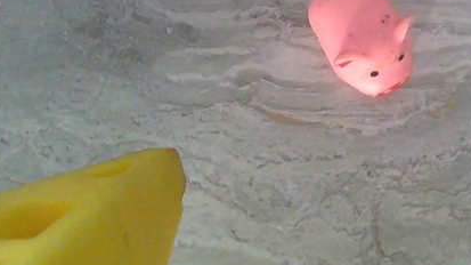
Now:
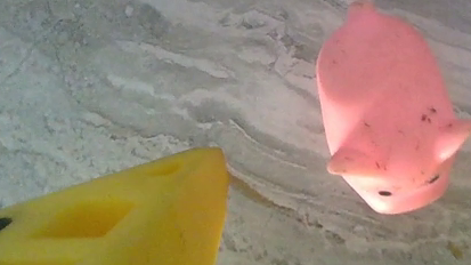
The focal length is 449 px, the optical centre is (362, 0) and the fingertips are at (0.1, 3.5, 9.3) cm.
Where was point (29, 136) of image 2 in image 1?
[123, 132]
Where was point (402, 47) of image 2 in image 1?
out of view
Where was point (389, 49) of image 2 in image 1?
out of view
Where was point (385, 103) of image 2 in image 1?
[357, 18]
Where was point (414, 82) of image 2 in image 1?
[371, 3]
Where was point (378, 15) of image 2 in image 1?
out of view
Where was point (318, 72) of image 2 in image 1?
[311, 18]
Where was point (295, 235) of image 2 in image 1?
[327, 138]
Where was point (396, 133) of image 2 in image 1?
[369, 33]
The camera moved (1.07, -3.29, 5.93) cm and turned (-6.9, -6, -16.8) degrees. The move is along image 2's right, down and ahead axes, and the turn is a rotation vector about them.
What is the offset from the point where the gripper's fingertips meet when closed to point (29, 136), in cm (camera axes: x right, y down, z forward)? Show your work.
Match in image 1: (123, 132)
Lens distortion: small
Corrected for the turn = (123, 132) rotated by (6.9, 6, 16.8) degrees = (165, 8)
Disparity in x = 165 - 29 = 136 px
Pixels from centre = 165 - 362 = -197 px
Depth = (focal length * move right - pixels from centre * move ahead) / disparity = (449 * 1.07 - (-197) * 5.93) / 136 = (480.43 - (-1168.21)) / 136 = 1648.64 / 136 = 12.1 cm
Right of the camera = (x - centre x) * depth / focal length = (29 - 362) * 12.1 / 449 = -9.0 cm
Down from the camera = (y - centre y) * depth / focal length = (136 - 0) * 12.1 / 449 = 3.7 cm
From the fingertips = (right, down, depth) - fingertips = (-9.0, 3.7, 12.1) - (0.1, 3.5, 9.3) = (-9.1, 0.2, 2.8) cm
Would closing now pinch that exact spot? no
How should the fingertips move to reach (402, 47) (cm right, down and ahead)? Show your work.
Match in image 1: out of view, so can't triangulate
Estimated depth ~ 10.3 cm
Right of the camera = (x - centre x) * depth / focal length = (402 - 362) * 10.3 / 449 = 0.9 cm
Down from the camera = (y - centre y) * depth / focal length = (47 - 0) * 10.3 / 449 = 1.1 cm
From the fingertips = (right, down, depth) - fingertips = (0.9, 1.1, 10.3) - (0.1, 3.5, 9.3) = (0.8, -2.4, 1.0) cm
Would closing now pinch that exact spot? no
